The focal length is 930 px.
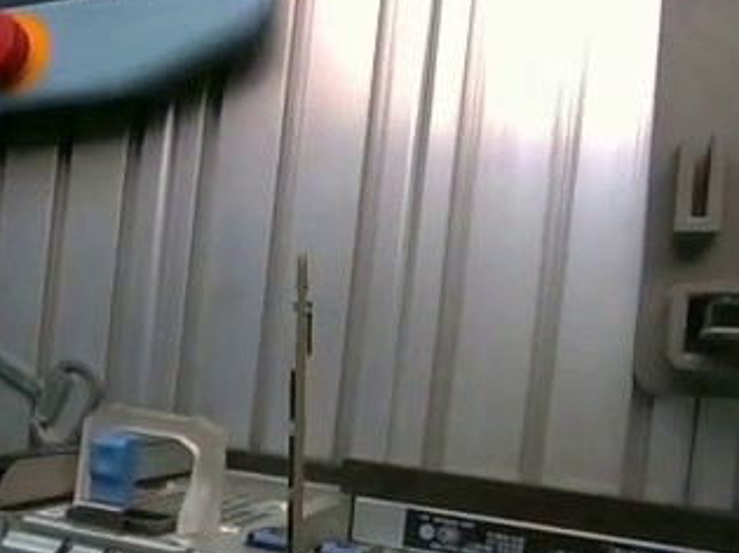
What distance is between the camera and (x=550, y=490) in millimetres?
368

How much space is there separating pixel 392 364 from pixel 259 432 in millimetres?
68

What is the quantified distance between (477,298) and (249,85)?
0.144 meters

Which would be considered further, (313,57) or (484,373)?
(313,57)

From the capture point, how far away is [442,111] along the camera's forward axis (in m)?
0.410

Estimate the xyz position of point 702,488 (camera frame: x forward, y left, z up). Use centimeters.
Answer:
(36.8, -12.6, -8.2)

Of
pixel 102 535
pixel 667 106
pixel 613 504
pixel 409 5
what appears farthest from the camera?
pixel 409 5

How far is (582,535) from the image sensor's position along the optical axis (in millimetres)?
362

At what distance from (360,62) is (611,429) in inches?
7.45

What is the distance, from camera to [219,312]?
423 millimetres

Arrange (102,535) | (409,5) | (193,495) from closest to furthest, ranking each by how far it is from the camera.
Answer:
(102,535)
(193,495)
(409,5)

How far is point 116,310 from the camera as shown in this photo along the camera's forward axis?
1.430 feet

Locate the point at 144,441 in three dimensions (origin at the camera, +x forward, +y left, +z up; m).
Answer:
(0.301, 0.075, -0.055)

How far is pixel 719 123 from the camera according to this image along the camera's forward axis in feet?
1.244

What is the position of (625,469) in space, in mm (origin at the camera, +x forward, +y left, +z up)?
(374, -99, -76)

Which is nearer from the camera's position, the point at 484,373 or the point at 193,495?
the point at 193,495

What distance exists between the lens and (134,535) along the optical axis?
0.843 feet

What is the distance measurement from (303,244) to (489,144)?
0.089 m

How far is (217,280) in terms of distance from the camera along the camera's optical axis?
426 millimetres

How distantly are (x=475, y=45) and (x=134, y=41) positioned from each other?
0.146 m

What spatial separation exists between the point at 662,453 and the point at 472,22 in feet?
0.633

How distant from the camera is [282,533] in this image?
26.4 cm
